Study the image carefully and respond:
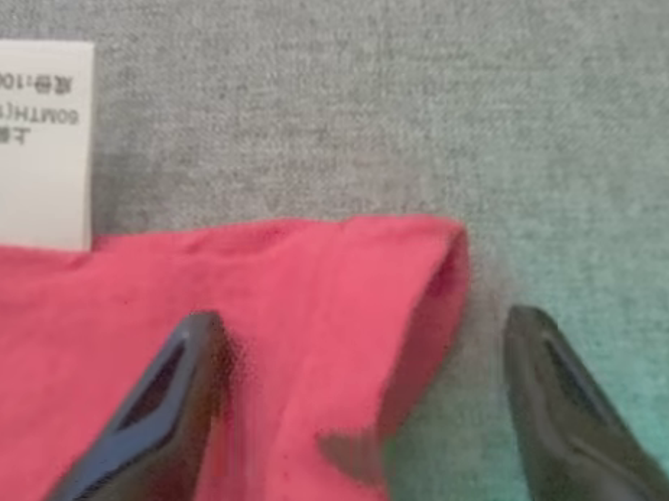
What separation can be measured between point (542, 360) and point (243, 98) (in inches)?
2.67

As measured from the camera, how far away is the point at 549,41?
0.119 meters

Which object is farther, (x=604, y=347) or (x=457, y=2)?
(x=457, y=2)

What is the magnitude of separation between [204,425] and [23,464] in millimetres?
35

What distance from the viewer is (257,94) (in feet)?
0.408

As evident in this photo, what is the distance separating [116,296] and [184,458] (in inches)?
1.54

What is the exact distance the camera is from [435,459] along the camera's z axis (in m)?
0.098

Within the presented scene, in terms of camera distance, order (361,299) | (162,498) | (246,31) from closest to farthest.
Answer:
1. (162,498)
2. (361,299)
3. (246,31)

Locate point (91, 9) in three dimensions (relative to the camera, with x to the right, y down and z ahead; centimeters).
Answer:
(-4.7, -4.6, 13.9)

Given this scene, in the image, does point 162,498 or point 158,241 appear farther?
point 158,241

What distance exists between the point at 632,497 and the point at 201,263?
2.89 inches

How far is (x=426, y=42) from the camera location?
0.402ft

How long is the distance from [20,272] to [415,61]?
76 mm

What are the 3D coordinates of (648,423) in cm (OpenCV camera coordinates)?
(4.2, 2.3, 9.5)

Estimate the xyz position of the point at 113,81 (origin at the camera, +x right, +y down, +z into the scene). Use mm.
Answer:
(-40, -30, 130)

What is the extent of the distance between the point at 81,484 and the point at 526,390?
0.053 metres

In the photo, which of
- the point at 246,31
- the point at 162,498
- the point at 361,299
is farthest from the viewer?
the point at 246,31

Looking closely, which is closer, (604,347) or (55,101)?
(604,347)

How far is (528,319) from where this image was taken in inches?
3.79

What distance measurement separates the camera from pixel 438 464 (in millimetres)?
98

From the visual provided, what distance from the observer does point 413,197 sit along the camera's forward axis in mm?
112

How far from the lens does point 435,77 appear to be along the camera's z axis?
0.393 feet

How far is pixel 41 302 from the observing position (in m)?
0.118
